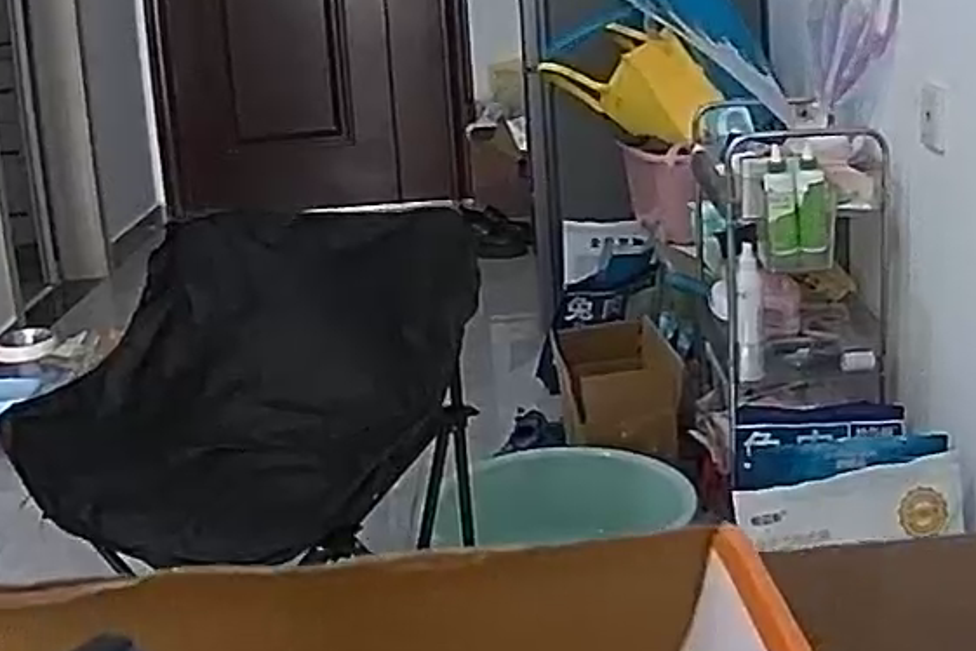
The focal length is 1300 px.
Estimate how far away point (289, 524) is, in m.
1.395
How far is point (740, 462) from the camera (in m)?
1.844
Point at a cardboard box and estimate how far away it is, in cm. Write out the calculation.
Pixel: (621, 375)
Opposite edges: (568, 402), (682, 385)
Span in the image = √((682 - 568)² + (402 - 385)²) = 115 px
Real span ≈ 19.6 cm
Depth = focal length × real span / span in the image = 1300 × 19.6 / 115 = 221.6 cm
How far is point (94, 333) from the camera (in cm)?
326.7
